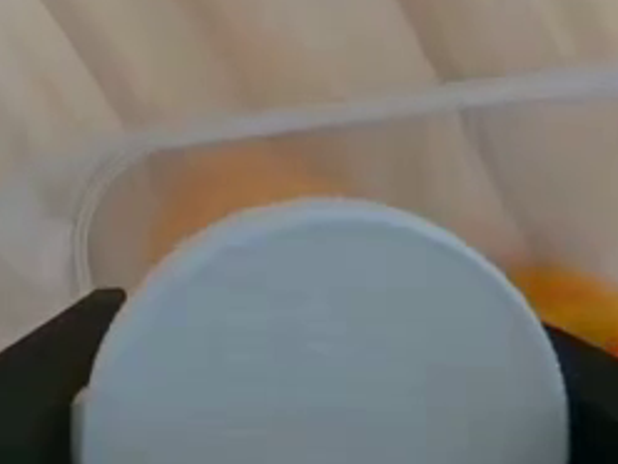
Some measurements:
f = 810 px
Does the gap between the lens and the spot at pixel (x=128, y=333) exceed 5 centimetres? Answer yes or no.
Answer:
yes
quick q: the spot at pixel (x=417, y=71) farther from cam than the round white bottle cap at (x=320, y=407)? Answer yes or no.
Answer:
yes
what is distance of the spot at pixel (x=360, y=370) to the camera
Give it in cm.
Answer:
7.5 centimetres
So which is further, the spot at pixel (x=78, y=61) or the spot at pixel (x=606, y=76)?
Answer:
the spot at pixel (x=606, y=76)
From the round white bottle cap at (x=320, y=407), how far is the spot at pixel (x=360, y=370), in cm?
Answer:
0.5 centimetres
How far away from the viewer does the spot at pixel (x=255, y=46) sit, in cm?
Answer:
14.9 centimetres
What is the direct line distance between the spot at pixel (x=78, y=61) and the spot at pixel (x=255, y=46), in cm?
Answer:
3.3 centimetres
